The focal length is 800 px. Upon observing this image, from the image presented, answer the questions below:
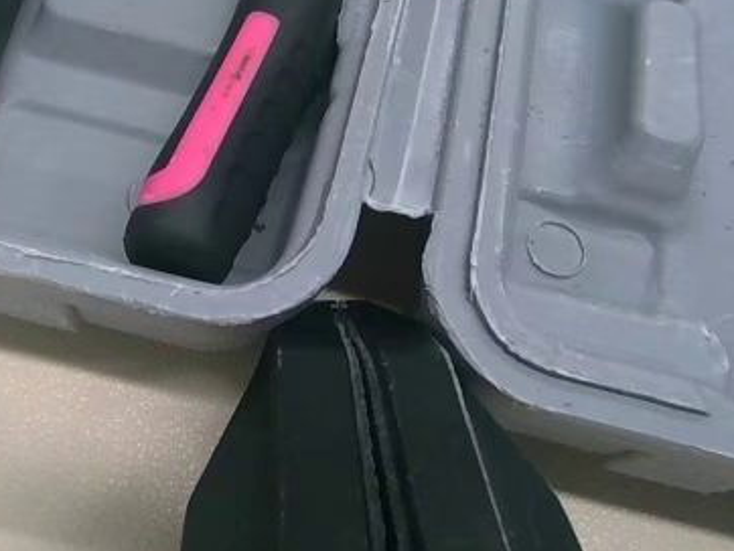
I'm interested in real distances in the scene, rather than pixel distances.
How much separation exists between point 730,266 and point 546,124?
0.029 meters

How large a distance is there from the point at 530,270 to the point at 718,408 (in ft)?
0.090

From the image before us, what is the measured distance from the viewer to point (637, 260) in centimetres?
10.6

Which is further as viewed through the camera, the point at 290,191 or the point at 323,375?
the point at 290,191

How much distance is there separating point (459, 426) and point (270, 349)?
0.021m

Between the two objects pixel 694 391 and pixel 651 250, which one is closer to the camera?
pixel 694 391

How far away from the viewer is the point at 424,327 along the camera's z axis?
0.082m

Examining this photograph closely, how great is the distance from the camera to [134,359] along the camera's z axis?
92mm

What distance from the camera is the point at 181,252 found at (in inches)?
3.32

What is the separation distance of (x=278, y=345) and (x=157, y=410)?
22 mm

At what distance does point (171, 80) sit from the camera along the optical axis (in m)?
0.104

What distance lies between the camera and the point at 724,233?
0.108m

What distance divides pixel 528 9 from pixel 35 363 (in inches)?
2.91

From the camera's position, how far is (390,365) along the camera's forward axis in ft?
0.248

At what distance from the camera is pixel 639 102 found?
109 mm

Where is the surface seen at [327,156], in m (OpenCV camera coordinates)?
(-0.004, -0.013, 0.087)

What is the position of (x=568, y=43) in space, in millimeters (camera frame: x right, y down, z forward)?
(29, -33, 119)

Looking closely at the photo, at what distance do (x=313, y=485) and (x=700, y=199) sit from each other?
7.1cm

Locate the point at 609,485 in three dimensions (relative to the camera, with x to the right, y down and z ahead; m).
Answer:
(0.029, 0.025, 0.101)

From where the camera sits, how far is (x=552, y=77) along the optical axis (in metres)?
0.115

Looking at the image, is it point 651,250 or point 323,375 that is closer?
point 323,375
